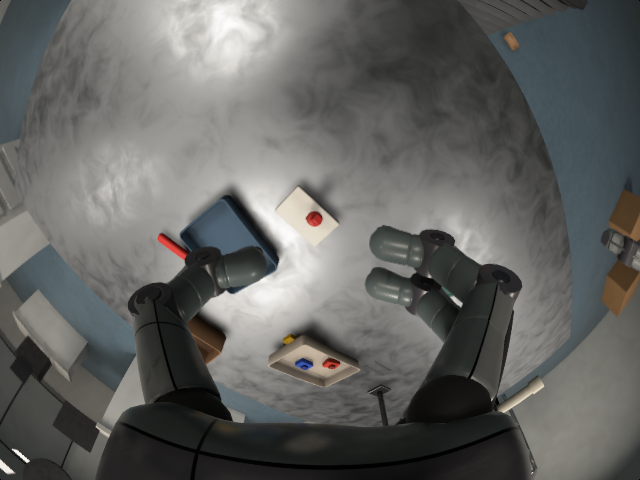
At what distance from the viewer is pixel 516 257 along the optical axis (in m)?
0.398

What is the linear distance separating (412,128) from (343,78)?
0.119 meters

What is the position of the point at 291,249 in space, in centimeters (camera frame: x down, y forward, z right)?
(1.5, 38.4, -4.6)

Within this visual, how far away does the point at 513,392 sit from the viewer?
2634 mm

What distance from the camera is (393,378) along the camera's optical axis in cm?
56.6

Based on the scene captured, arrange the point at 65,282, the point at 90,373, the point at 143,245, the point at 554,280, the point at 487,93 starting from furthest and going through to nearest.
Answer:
the point at 90,373
the point at 65,282
the point at 554,280
the point at 143,245
the point at 487,93

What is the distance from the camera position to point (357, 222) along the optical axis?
36.4 cm

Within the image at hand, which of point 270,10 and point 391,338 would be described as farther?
point 391,338

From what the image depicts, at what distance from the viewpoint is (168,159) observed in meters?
0.312

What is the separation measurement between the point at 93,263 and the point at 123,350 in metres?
2.564

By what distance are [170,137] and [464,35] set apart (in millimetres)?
482

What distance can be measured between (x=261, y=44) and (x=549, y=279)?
815 millimetres

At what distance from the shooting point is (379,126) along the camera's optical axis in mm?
300

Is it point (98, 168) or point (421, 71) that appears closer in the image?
point (421, 71)

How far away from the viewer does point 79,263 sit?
1.320 feet

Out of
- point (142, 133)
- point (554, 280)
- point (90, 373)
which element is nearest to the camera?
point (142, 133)

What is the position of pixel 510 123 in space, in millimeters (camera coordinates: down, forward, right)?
(-196, 282, 321)

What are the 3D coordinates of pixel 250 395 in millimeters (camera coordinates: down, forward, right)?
(476, 610, -213)

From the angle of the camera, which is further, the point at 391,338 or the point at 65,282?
the point at 65,282

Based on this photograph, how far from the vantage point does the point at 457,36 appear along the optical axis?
0.227 metres

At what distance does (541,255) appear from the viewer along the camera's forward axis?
39.8 cm

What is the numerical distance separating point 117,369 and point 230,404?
178.0 cm

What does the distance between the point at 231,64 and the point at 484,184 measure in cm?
43.4
